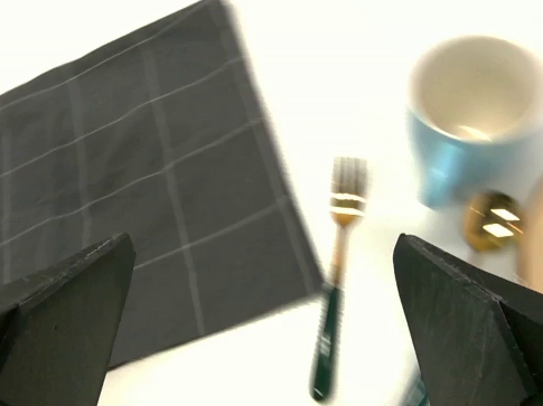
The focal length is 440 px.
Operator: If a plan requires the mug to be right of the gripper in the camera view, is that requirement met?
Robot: Yes
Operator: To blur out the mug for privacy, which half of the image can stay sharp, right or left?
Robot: Left
